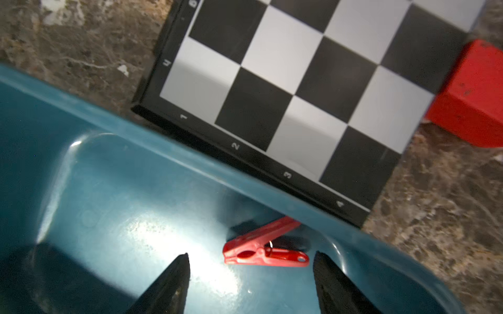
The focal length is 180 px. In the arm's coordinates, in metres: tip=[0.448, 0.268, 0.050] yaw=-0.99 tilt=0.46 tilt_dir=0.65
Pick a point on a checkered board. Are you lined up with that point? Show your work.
Checkered board: at (285, 81)
Where the gripper would land: (250, 245)
Gap right in the image ~ 0.018 m
Gap up in the image ~ 0.091 m
Image right, in the arm's axes = (cos(yaw), sin(yaw)) = (cos(-0.99), sin(-0.99)) = (0.549, -0.836)
Image up, in the arm's axes = (-sin(yaw), cos(yaw)) = (0.836, 0.549)
Move = gap right * image right + gap up * image up = 0.018 * (0.549, -0.836) + 0.091 * (0.836, 0.549) = (0.086, 0.035) m
Target = tip + move = (0.448, 0.268) + (0.086, 0.035) = (0.534, 0.303) m
Length of the move = sqrt(0.086**2 + 0.035**2) = 0.093 m
Lined up (within 0.02 m)? 0.093 >= 0.02, so no
